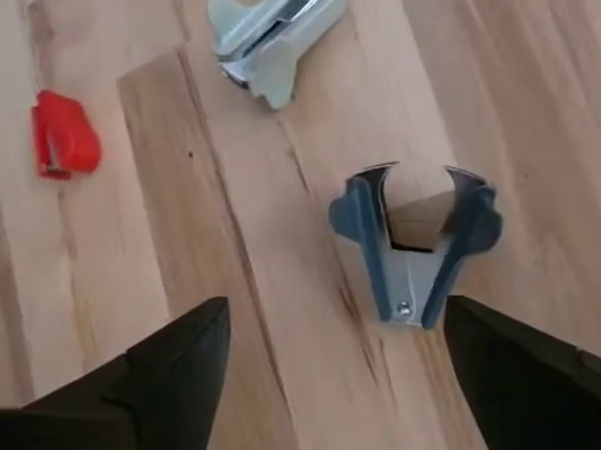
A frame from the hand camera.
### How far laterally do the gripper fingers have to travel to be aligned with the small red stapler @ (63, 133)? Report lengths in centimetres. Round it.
Left 12 cm.

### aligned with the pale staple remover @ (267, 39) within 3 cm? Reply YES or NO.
NO.

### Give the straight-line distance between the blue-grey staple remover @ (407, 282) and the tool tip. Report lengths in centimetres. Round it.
5 cm.

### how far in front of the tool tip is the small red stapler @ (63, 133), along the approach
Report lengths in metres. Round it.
0.11 m.

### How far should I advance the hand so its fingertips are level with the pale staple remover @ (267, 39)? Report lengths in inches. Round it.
3 in.

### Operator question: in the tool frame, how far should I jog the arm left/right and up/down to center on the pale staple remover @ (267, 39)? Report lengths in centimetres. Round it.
Left 2 cm; up 7 cm.

